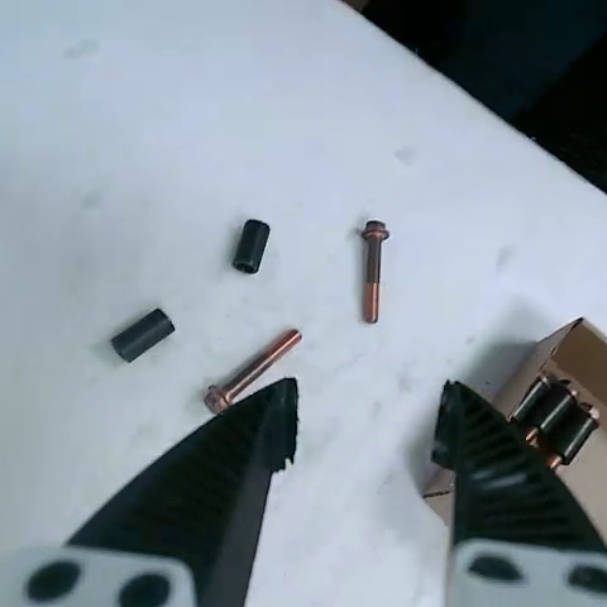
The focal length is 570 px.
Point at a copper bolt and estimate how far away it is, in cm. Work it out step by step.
Position in the image: (249, 372)
Edges: (207, 405), (301, 337)
Apparent size = sqrt((301 - 207)^2 + (405 - 337)^2) = 116 px
Actual size: about 7.0 cm
Distance = focal length * actual size / apparent size = 570 * 7.0 / 116 = 34.4 cm
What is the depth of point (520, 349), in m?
0.397
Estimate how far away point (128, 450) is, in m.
0.315
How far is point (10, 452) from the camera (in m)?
0.302
